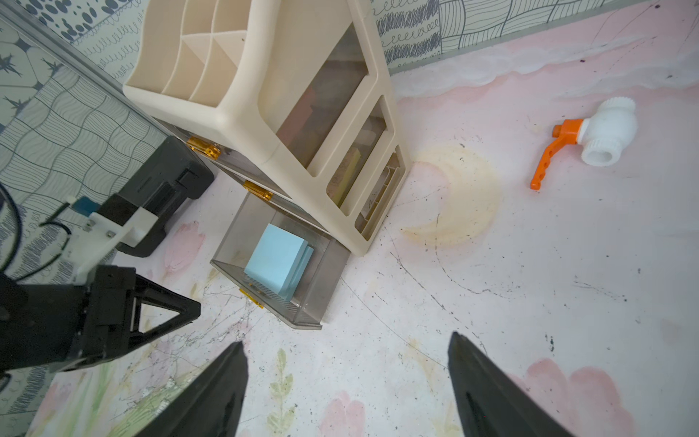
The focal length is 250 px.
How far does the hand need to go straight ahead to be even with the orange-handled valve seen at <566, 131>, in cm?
about 23.8 cm
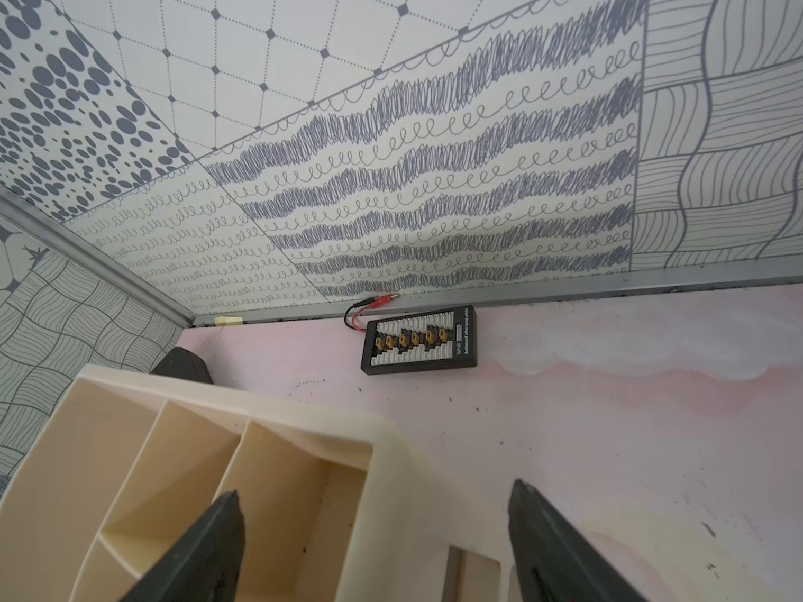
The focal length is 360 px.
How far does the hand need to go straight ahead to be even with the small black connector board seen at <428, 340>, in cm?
about 29.7 cm
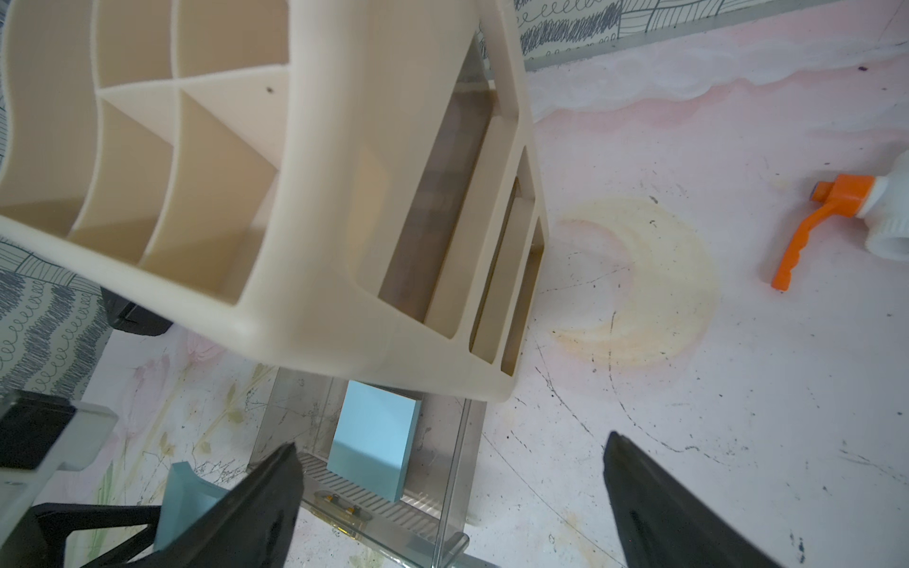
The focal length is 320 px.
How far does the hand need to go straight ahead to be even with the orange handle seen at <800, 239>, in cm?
about 16.0 cm
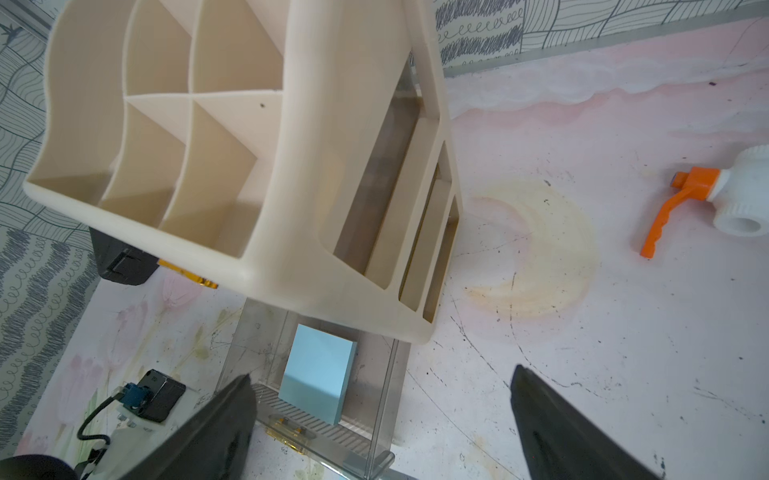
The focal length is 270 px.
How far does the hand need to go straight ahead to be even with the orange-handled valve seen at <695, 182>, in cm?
about 17.6 cm
